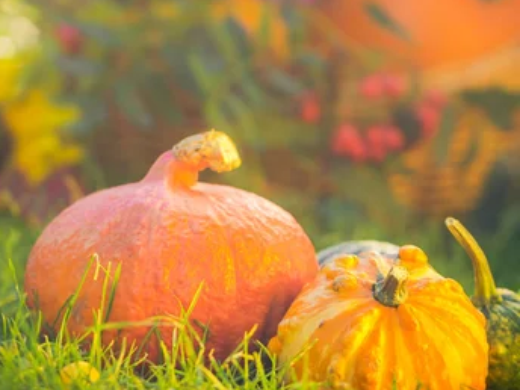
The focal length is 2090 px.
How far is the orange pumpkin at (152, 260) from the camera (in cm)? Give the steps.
Edges: (49, 330), (272, 203)
True size ≈ 14.0 cm
Size in pixels = √((272 − 49)² + (330 − 203)²) = 257 px
Depth = focal length × true size ÷ size in pixels = 2090 × 14.0 ÷ 257 = 113.9 cm
